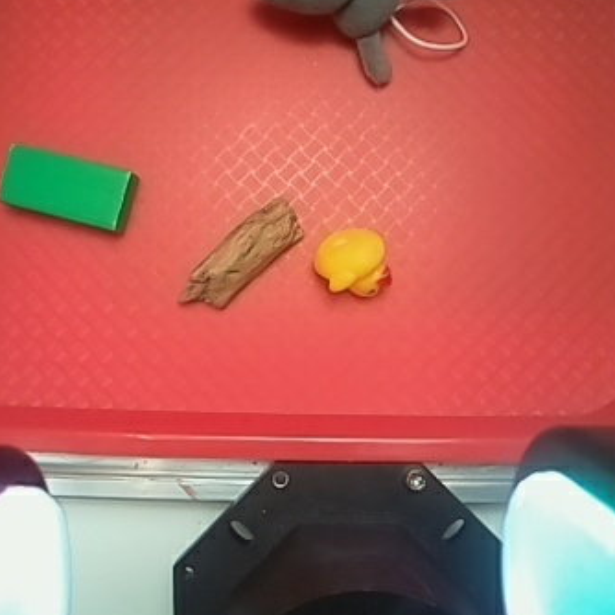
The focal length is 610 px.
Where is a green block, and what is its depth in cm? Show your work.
Location: (70, 188)
Edges: (2, 172), (129, 204)
Apparent span = √((129 − 2)² + (204 − 172)²) = 131 px
Physical span ≈ 6.6 cm
Depth = focal length × physical span / apparent span = 610 × 6.6 / 131 = 30.7 cm
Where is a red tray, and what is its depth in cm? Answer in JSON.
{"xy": [253, 417], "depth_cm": 29.0}
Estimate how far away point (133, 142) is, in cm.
30.5
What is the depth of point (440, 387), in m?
0.290
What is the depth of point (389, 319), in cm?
29.3
